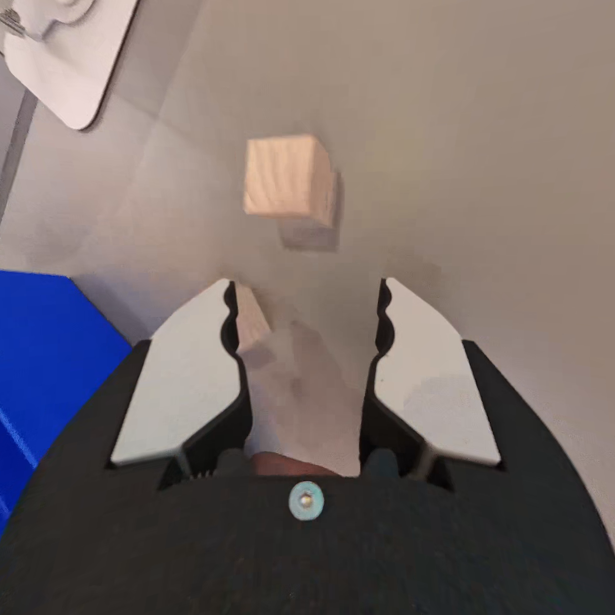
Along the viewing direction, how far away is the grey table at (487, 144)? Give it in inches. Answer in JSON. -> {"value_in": 5.7}
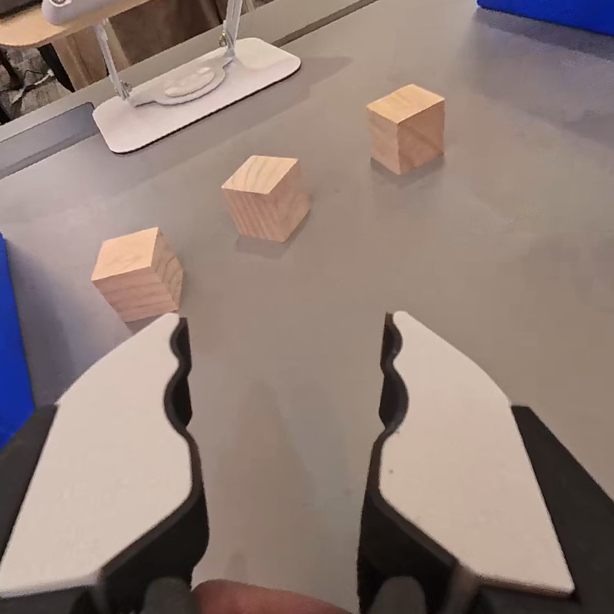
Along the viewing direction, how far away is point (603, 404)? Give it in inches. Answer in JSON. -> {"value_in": 7.4}
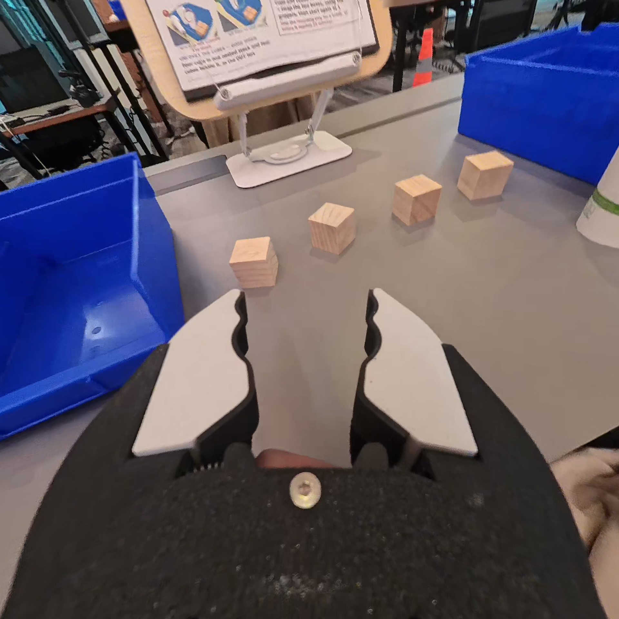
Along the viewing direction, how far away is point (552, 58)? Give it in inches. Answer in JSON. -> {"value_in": 17.0}
